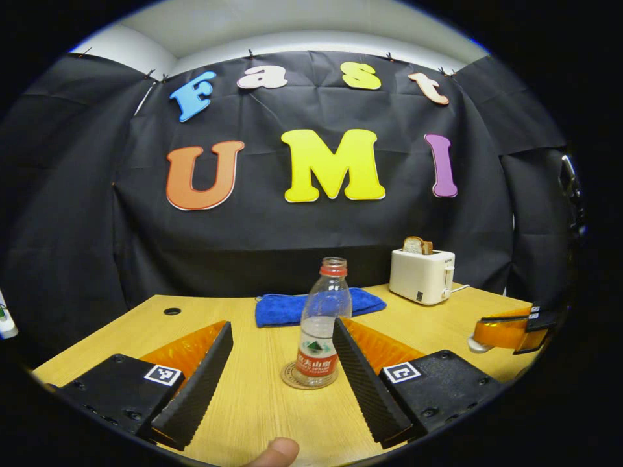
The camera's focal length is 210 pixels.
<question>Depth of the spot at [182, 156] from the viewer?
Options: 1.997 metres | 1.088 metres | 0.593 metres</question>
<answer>0.593 metres</answer>
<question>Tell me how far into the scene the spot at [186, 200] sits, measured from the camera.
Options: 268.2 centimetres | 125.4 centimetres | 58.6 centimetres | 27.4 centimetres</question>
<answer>58.6 centimetres</answer>
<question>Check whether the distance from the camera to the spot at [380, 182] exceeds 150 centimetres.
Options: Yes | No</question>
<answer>No</answer>
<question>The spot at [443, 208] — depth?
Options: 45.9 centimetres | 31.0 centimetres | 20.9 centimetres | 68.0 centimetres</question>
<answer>68.0 centimetres</answer>
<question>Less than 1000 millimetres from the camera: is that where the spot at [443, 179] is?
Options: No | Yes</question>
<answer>Yes</answer>
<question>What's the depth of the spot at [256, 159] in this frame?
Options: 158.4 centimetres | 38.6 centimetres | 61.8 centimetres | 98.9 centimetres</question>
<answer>61.8 centimetres</answer>
